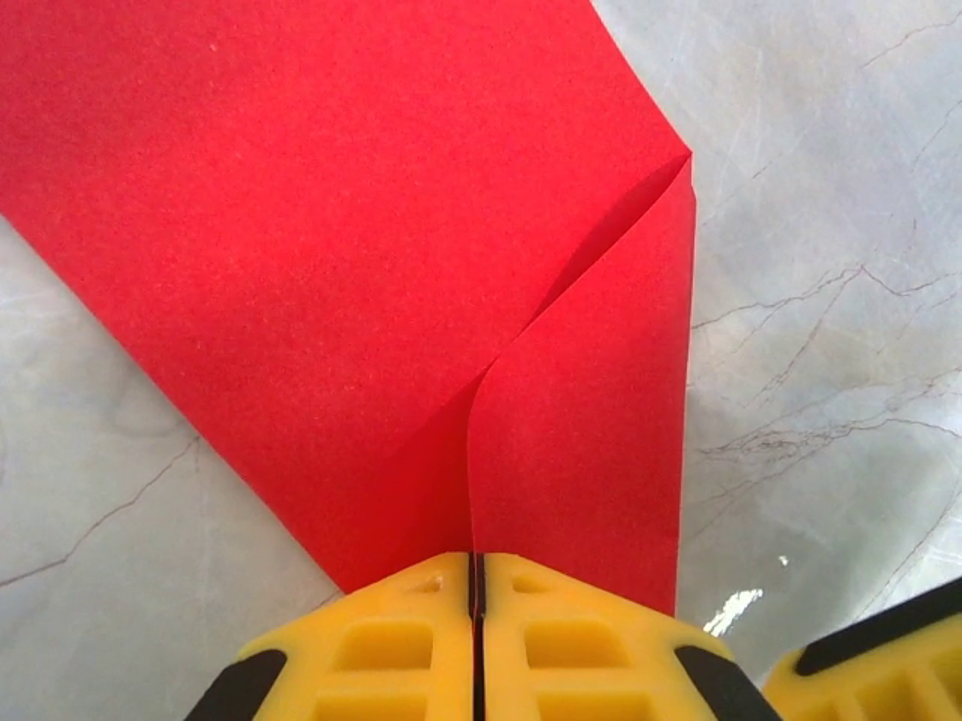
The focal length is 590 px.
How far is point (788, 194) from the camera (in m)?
0.127
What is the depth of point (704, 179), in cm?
11.6
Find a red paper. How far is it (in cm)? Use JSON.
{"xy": [322, 209], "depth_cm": 8.4}
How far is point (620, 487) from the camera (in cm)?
10.5
